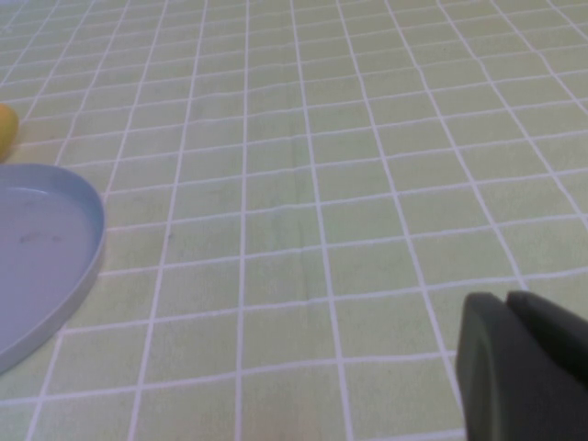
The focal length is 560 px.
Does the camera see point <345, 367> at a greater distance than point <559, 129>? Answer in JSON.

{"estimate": false}

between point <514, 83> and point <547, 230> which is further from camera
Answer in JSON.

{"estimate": "point <514, 83>"}

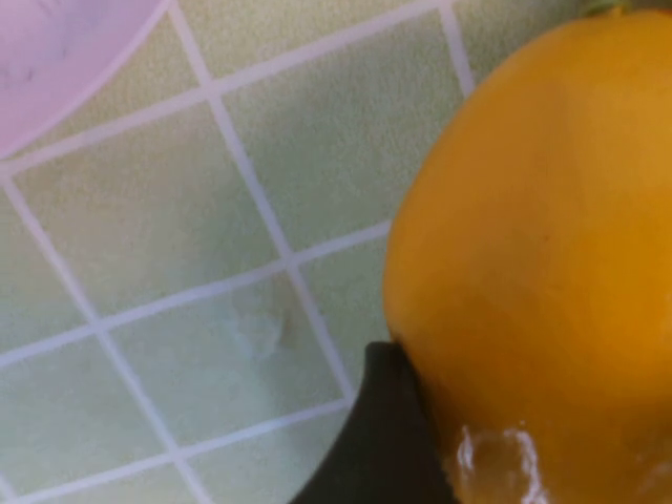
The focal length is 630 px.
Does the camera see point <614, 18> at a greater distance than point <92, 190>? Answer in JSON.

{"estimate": false}

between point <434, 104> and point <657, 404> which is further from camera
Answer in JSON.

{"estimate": "point <434, 104>"}

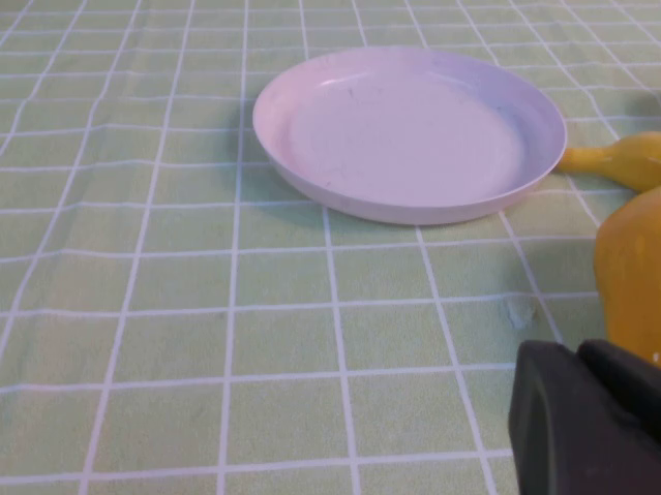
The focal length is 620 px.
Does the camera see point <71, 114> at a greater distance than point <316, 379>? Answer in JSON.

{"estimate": true}

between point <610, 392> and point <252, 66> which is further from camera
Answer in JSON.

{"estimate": "point <252, 66>"}

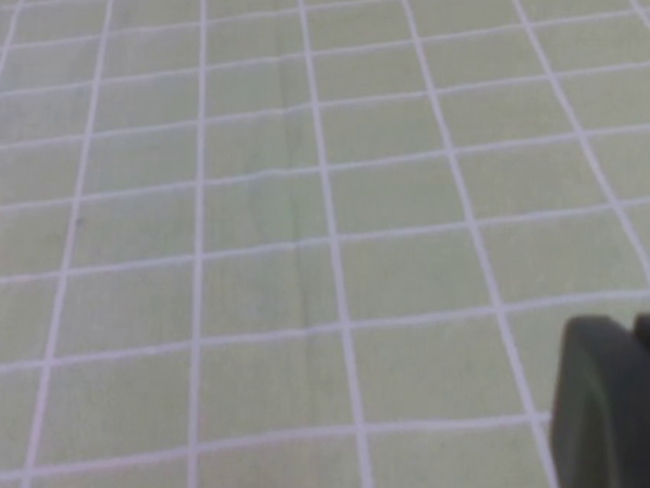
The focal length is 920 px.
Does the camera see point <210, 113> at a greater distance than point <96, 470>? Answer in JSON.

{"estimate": true}

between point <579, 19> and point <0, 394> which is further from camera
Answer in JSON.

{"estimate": "point <579, 19>"}

